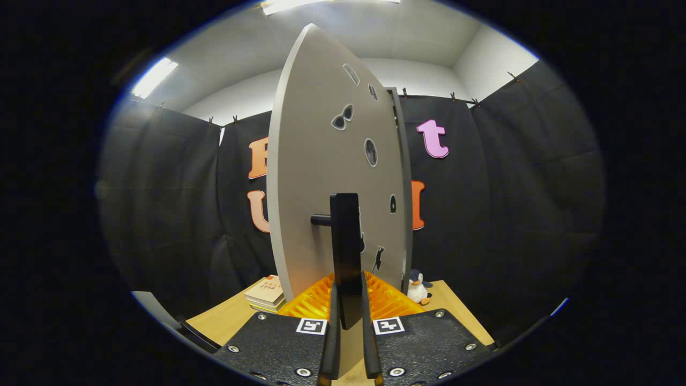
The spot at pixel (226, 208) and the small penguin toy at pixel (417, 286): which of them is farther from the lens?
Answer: spot at pixel (226, 208)
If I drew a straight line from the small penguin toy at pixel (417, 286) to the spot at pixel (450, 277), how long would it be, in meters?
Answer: 0.386
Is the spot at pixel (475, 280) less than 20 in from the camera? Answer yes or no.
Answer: No.
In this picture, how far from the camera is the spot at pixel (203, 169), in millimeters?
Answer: 856
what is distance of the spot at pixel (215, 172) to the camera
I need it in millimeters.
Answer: 944
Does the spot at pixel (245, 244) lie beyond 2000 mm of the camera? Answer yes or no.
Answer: No.
